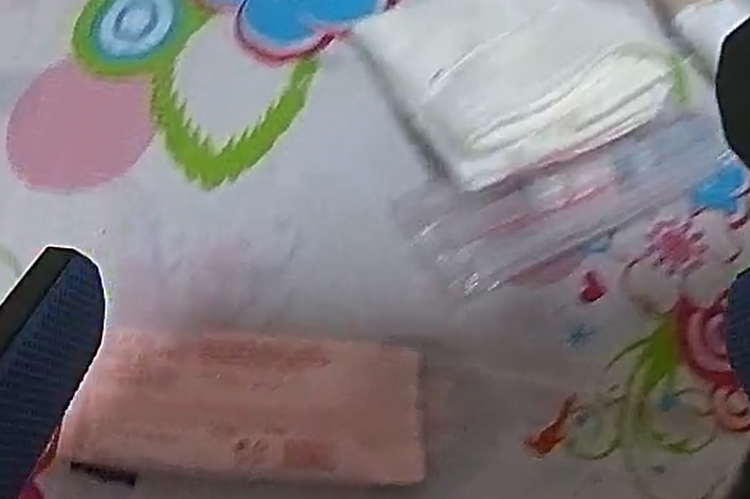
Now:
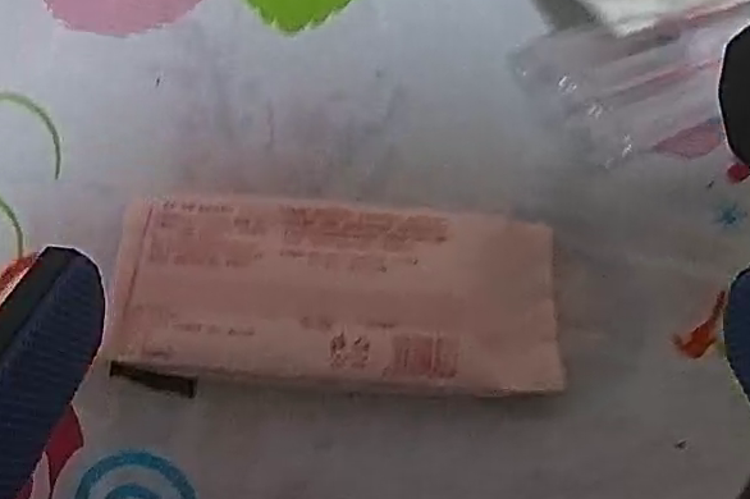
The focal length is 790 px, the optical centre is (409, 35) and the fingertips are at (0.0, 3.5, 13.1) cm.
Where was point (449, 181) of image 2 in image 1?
[335, 313]
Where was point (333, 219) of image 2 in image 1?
[239, 347]
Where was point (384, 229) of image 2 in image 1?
[280, 355]
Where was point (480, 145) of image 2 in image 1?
[361, 283]
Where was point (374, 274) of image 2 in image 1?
[272, 391]
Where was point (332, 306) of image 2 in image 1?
[238, 416]
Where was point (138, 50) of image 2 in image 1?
[86, 205]
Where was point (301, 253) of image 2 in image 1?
[214, 375]
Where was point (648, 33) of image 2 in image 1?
[502, 184]
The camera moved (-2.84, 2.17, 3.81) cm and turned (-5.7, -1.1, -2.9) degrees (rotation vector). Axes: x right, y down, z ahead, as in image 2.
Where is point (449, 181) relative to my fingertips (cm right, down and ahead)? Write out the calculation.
Same point in image 1: (335, 313)
Lens distortion: small
Without the rotation = (335, 313) rotated by (5.7, 1.1, 2.9) degrees = (341, 223)
Shift in x = 341 - 449 = -108 px
Pixels from centre = 341 - 409 = -68 px
Depth = (focal length * move right - pixels from centre * move ahead) / shift = (790 * (-2.84) - (-68) * 3.81) / (-108) = (-2243.6 - (-259.08)) / (-108) = -1984.52 / (-108) = 18.4 cm
Right of the camera = (x - centre x) * depth / focal length = (449 - 409) * 18.4 / 790 = 0.9 cm
Down from the camera = (y - centre y) * depth / focal length = (181 - 35) * 18.4 / 790 = 3.4 cm
From the fingertips = (right, down, depth) - fingertips = (0.9, 3.4, 18.4) - (0.0, 3.5, 13.1) = (0.9, -0.1, 5.3) cm
Would closing now pinch that exact spot? no
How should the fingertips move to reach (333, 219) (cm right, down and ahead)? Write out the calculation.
Same point in image 1: (239, 347)
Lens distortion: too large to triangulate
Estimated depth ≈ 16.2 cm
Right of the camera = (x - centre x) * depth / focal length = (333 - 409) * 16.2 / 790 = -1.6 cm
Down from the camera = (y - centre y) * depth / focal length = (219 - 35) * 16.2 / 790 = 3.8 cm
From the fingertips = (right, down, depth) - fingertips = (-1.6, 3.8, 16.2) - (0.0, 3.5, 13.1) = (-1.6, 0.3, 3.1) cm
Would closing now pinch that exact spot? no
